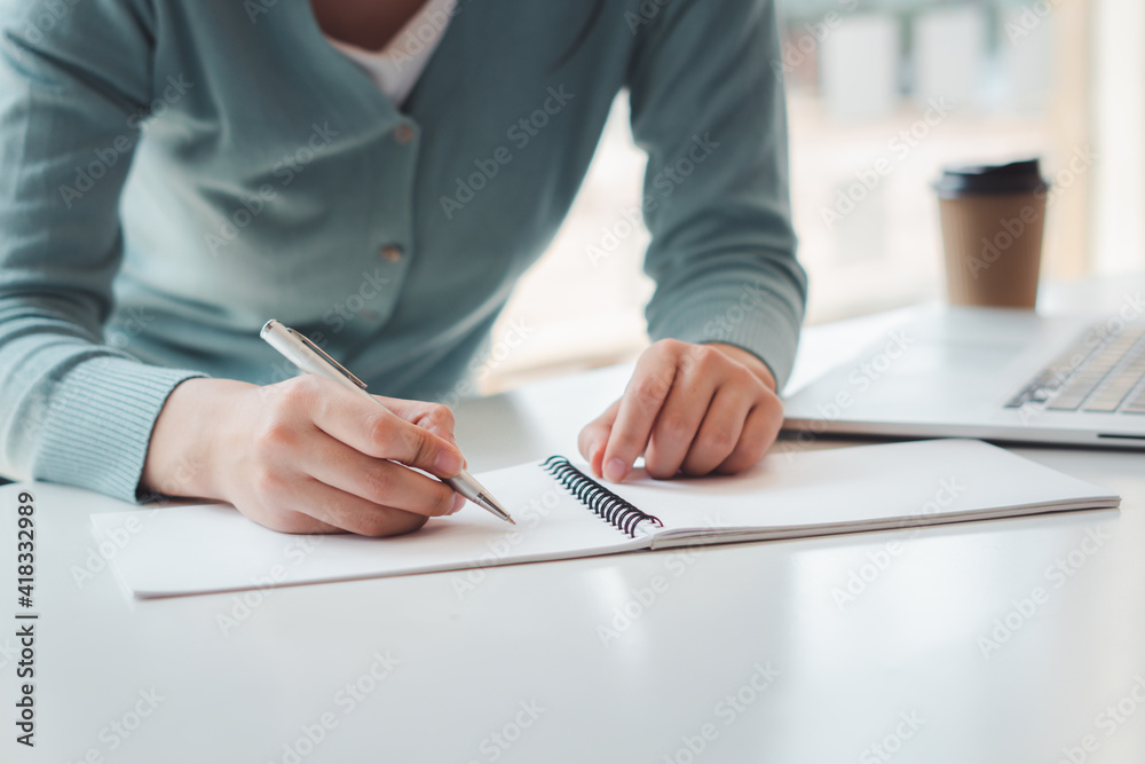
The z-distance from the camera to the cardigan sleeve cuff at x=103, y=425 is 73 cm.
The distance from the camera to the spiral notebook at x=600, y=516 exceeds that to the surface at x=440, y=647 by 11 cm.
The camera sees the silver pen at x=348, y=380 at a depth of 67 cm.
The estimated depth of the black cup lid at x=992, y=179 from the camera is 106 cm.
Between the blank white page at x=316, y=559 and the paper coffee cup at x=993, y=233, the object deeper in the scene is the paper coffee cup.
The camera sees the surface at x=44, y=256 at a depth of 79 cm.
